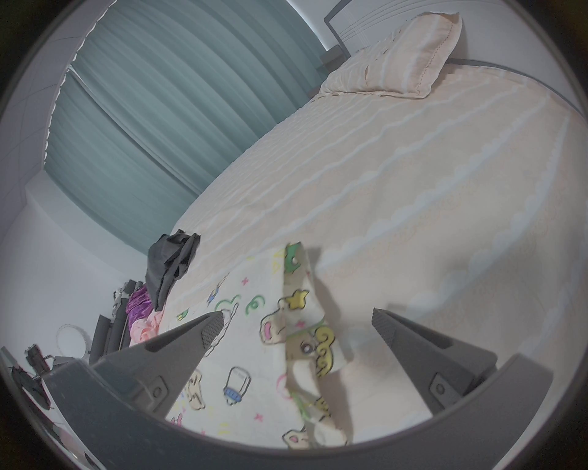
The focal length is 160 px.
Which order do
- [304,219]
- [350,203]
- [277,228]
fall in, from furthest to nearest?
[277,228], [304,219], [350,203]

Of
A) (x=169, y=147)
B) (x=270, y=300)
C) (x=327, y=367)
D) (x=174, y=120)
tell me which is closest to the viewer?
(x=327, y=367)

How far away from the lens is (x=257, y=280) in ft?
0.46

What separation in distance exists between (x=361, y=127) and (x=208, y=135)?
4.591 ft

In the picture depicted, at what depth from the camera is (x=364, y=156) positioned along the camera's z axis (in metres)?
0.21

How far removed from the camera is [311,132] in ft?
1.33

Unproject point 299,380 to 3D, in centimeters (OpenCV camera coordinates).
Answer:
(0.4, 9.9, 8.5)

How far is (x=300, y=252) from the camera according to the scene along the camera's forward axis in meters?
0.15

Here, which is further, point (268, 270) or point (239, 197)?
point (239, 197)

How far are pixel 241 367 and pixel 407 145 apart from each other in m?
0.31

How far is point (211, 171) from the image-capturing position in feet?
4.46

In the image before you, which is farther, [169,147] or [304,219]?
[169,147]

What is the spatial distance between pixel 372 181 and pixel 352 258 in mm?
103

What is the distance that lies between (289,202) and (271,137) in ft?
2.23

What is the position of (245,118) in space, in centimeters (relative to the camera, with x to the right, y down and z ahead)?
(-39.8, -97.2, 110.6)

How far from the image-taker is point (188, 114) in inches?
37.99

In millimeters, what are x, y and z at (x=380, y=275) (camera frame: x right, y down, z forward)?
(71, 33, 118)

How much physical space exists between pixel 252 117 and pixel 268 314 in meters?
1.48

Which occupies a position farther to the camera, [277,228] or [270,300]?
[277,228]

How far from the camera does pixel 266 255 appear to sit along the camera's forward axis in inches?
6.02

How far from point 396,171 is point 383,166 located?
2.1cm

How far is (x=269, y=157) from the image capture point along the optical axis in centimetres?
50.3

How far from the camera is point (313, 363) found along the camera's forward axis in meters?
0.09
